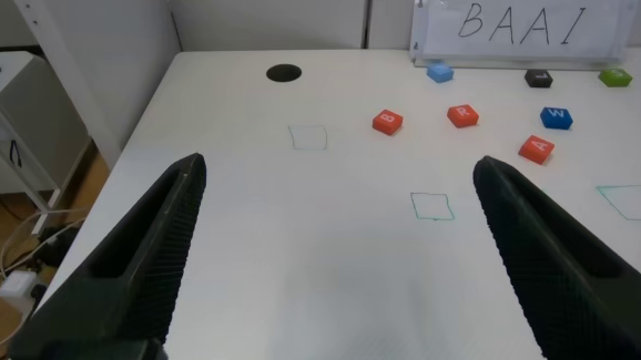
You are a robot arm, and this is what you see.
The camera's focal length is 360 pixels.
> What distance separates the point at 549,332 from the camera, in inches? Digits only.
3.4
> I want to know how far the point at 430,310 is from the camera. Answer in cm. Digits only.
31.5
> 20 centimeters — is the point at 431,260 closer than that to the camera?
no
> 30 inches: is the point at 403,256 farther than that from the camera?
no
